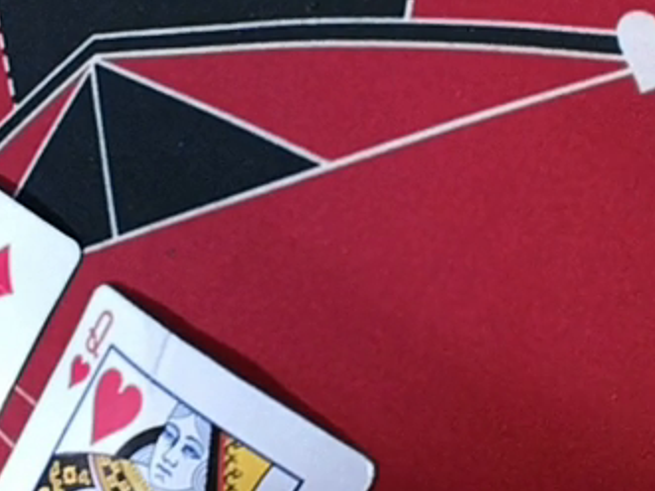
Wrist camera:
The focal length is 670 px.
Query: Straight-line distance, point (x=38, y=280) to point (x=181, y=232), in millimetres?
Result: 32 millimetres
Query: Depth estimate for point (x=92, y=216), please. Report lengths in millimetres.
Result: 126 millimetres
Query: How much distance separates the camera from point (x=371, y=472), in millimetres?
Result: 101 millimetres
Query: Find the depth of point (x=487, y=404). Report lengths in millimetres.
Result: 100 millimetres
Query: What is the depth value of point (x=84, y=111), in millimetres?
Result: 132 millimetres
